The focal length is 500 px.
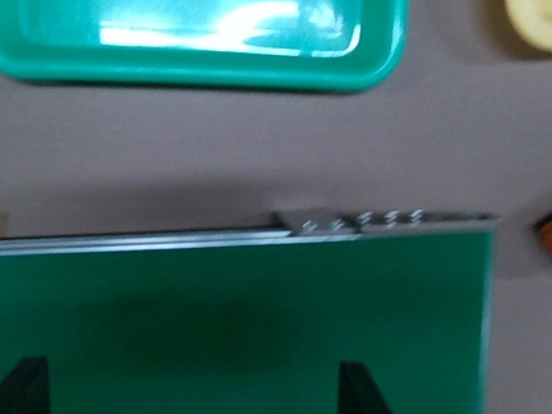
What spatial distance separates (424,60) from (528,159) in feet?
0.325

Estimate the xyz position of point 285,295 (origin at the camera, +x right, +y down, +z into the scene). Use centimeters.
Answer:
(0.4, 4.7, 26.8)

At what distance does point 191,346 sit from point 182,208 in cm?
9.5

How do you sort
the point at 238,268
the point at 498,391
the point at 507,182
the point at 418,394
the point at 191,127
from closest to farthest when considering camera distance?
the point at 238,268, the point at 418,394, the point at 191,127, the point at 507,182, the point at 498,391

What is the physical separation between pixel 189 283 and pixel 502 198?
224 mm

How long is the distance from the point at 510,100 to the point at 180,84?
8.53 inches

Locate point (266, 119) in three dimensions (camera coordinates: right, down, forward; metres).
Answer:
(-0.007, -0.057, 0.319)

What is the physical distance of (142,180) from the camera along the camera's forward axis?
316 millimetres

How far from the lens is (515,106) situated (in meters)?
0.339

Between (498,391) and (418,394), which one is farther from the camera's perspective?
(498,391)

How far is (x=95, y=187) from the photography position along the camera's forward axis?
31.3 centimetres

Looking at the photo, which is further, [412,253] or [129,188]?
[129,188]

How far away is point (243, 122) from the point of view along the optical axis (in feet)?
1.043

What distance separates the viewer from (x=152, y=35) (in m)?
0.300

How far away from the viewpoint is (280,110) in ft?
1.049

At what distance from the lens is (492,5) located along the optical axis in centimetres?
32.4

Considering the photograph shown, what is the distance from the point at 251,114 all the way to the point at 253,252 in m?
0.101

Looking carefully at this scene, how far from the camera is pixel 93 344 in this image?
25.8 centimetres

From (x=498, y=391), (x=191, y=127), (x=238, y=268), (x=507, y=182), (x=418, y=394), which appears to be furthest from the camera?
(x=498, y=391)

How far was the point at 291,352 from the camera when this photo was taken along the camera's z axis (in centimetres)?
27.5

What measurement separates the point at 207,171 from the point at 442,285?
15.6 cm

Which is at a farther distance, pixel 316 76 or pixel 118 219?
pixel 118 219

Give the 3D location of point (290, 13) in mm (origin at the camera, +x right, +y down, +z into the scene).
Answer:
(9, -122, 309)
